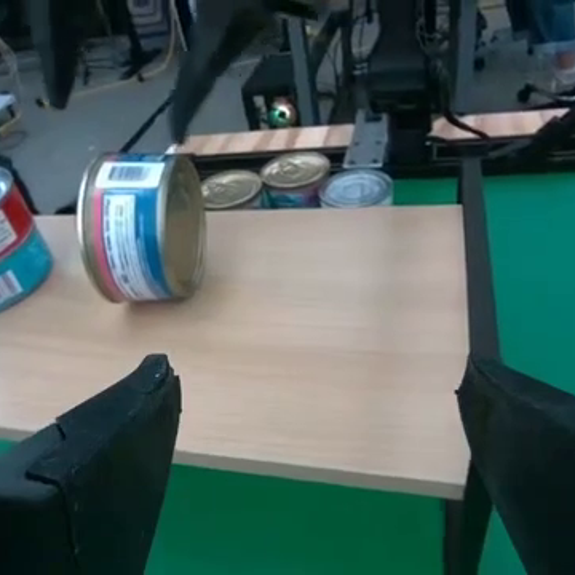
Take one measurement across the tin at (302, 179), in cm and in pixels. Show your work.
Actual size ≈ 7.5 cm
Endpoints: (262, 179), (325, 179)
Size in the image = 325 − 262 = 63 px
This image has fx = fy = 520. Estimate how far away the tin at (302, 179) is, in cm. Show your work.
Distance from the camera = focal length × actual size / size in the image = 520 × 7.5 / 63 = 61.9 cm
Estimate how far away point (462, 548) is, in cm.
21.2
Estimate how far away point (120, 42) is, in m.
4.110
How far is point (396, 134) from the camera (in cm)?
65.9
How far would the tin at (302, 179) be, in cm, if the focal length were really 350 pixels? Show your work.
Distance from the camera = focal length × actual size / size in the image = 350 × 7.5 / 63 = 41.7 cm
